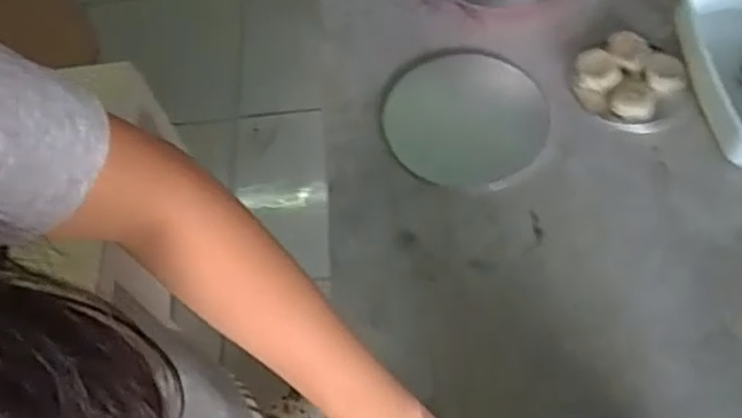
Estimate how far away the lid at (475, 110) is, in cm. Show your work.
Edge pixels: (379, 119), (550, 119)
Real span: about 17.0 cm
Apparent span = 550 - 379 = 171 px
Focal length: about 710 px
Distance = focal length * real span / apparent span = 710 * 17.0 / 171 = 70.6 cm
